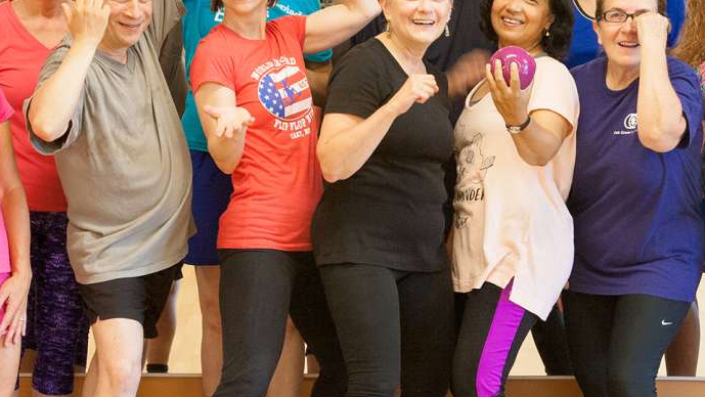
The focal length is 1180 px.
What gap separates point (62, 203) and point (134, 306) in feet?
1.65

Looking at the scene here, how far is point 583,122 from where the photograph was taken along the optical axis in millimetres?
2947

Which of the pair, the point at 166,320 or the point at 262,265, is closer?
the point at 262,265

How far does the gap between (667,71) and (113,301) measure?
143 centimetres

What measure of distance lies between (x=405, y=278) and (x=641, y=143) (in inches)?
26.2

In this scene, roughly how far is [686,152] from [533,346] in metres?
0.96

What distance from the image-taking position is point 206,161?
3206 millimetres

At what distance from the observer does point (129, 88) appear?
111 inches

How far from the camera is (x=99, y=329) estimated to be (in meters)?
2.83

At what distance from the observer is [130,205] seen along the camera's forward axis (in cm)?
282

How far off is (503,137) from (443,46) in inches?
16.2

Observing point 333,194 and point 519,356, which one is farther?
point 519,356

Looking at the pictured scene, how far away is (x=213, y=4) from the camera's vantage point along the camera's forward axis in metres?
3.13

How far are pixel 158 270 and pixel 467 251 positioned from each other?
754 millimetres

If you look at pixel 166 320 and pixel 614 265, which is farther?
pixel 166 320

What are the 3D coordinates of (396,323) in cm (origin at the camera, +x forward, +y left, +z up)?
(278, -10, -29)

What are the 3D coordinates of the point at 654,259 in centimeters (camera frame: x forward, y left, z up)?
(289, -74, -15)

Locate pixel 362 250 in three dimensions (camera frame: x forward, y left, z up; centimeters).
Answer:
(274, -2, -12)

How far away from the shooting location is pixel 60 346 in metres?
3.35

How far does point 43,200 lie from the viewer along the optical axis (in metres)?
3.18

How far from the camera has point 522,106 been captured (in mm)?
2692
